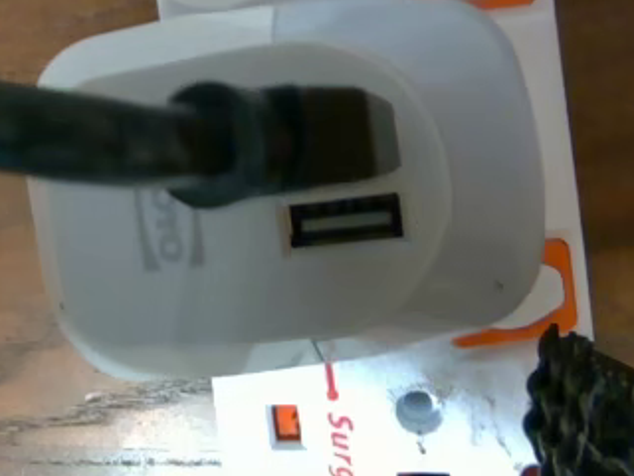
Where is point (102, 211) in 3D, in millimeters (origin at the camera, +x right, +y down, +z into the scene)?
(-28, -3, 81)

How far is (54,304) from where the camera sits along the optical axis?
0.293 feet

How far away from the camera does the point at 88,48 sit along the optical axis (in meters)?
0.085

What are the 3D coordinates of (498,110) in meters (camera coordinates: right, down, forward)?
(0.020, -0.015, 0.078)

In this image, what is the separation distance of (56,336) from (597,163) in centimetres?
12.1

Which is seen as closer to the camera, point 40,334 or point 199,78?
point 199,78

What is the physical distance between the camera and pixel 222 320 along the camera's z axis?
0.081m

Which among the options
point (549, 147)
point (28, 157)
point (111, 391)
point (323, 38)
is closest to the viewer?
point (28, 157)

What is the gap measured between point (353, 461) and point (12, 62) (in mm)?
113

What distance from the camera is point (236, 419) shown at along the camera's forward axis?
0.394 ft

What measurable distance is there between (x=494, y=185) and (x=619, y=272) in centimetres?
6.8

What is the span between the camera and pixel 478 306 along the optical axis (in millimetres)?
83

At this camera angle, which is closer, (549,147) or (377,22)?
(377,22)

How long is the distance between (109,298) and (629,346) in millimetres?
101

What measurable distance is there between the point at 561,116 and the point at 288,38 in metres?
0.056

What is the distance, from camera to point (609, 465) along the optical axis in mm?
87

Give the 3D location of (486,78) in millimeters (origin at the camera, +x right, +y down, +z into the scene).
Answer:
(19, -19, 78)

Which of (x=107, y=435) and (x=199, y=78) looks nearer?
(x=199, y=78)

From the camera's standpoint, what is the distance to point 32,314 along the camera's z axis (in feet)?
0.487

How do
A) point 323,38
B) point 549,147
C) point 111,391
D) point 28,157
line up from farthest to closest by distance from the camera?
point 111,391 > point 549,147 > point 323,38 > point 28,157

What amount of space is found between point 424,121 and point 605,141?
0.069 metres

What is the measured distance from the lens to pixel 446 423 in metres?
0.116

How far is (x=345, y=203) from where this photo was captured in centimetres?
7.8
